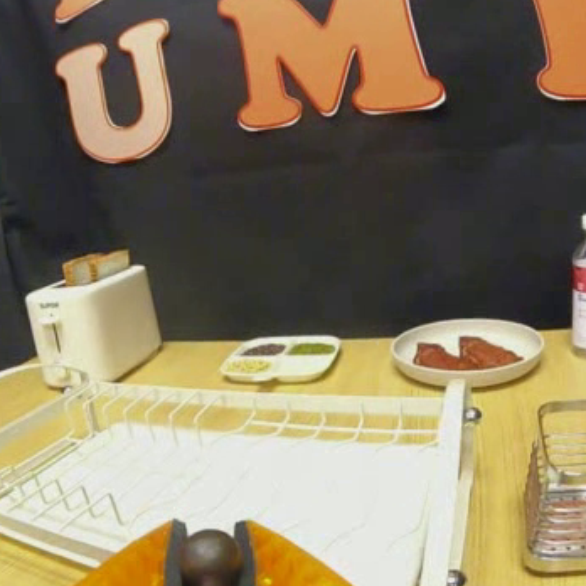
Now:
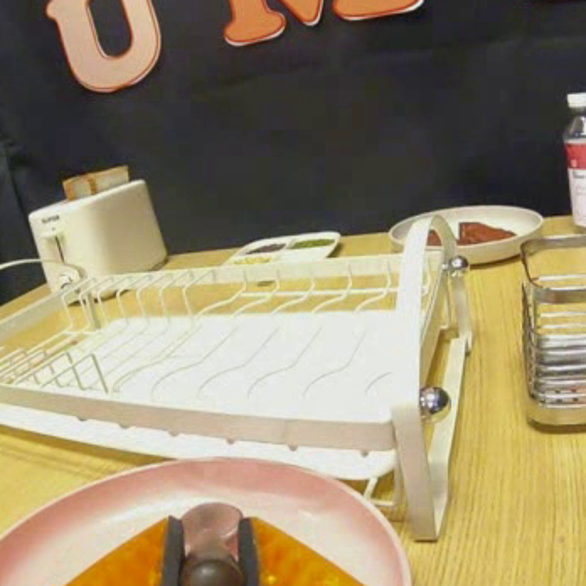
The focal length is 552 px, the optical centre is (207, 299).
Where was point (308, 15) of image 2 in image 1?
[327, 105]
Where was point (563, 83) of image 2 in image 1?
[575, 193]
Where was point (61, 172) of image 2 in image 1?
[58, 244]
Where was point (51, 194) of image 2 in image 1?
[46, 266]
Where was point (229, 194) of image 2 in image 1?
[229, 284]
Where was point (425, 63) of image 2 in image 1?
[439, 164]
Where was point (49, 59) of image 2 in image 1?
[55, 119]
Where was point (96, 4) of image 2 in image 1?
[109, 68]
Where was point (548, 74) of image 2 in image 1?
[560, 181]
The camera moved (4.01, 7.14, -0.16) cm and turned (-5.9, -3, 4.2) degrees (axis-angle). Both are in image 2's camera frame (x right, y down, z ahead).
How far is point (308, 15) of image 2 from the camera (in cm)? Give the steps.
Same point in image 1: (327, 105)
Lens distortion: too large to triangulate
Depth ≈ 78.9 cm
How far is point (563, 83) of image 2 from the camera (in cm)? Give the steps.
Same point in image 1: (575, 193)
Lens distortion: too large to triangulate
Depth ≈ 64.2 cm
